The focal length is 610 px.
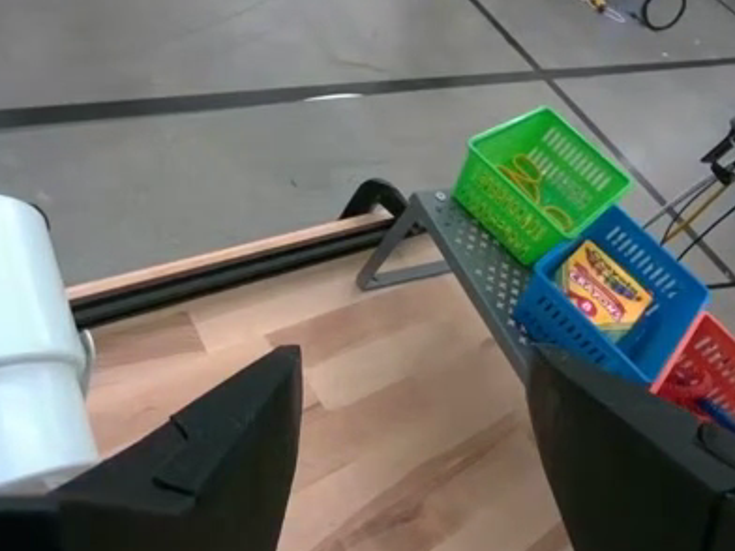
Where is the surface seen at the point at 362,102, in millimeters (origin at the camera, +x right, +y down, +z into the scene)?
(-20, -678, 2358)

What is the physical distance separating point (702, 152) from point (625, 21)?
1350 millimetres

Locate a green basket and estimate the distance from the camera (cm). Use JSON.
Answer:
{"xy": [557, 154], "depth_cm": 57.9}

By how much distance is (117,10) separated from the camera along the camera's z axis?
209.6cm

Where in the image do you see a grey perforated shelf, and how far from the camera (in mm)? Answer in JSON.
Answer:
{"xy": [473, 265], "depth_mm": 493}

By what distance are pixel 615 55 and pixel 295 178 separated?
275.7 centimetres

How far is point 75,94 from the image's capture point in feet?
5.88

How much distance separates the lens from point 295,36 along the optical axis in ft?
8.02

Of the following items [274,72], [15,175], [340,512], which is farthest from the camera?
[274,72]

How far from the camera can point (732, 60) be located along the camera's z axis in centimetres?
466.6

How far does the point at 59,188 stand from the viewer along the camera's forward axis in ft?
5.17

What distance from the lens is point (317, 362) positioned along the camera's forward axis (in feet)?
1.78

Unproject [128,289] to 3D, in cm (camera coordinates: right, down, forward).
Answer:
(-19.3, 1.1, 48.9)

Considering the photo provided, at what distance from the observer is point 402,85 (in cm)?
255.0

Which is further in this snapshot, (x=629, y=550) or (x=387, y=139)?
(x=387, y=139)

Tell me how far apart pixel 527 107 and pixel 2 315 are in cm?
287.7

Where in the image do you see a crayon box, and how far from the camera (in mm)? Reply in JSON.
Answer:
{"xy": [608, 285], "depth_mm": 484}

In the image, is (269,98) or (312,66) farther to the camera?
(312,66)

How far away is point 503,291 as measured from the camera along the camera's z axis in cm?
49.0

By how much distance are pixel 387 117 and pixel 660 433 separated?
7.801ft

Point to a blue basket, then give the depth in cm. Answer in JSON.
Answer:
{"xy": [683, 300], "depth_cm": 51.3}
